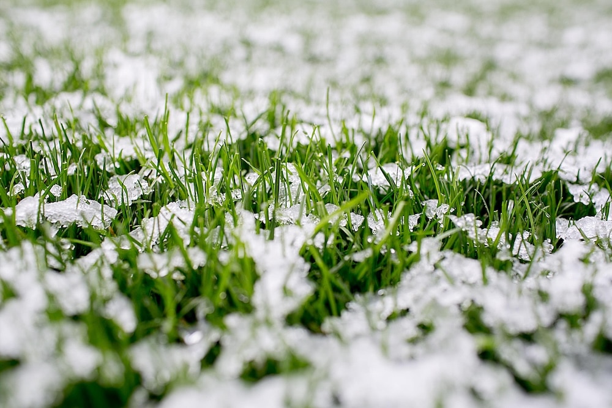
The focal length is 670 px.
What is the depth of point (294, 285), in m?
0.220
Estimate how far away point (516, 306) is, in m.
0.216
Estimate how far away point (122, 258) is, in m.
0.238
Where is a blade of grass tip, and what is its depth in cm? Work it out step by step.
Position in the image: (278, 173)
Opposite edges: (271, 238), (287, 111)
Size in the image = √((287 - 271)² + (238 - 111)²) = 128 px
Physical size ≈ 5.2 cm
Depth = focal length × physical size / size in the image = 670 × 5.2 / 128 = 27.2 cm
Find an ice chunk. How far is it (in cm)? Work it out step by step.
Position in the image: (63, 213)
Opposite edges: (4, 210), (115, 214)
Size in the image = √((115 - 4)² + (214 - 210)²) = 111 px
Physical size ≈ 4.3 cm
Depth = focal length × physical size / size in the image = 670 × 4.3 / 111 = 26.0 cm
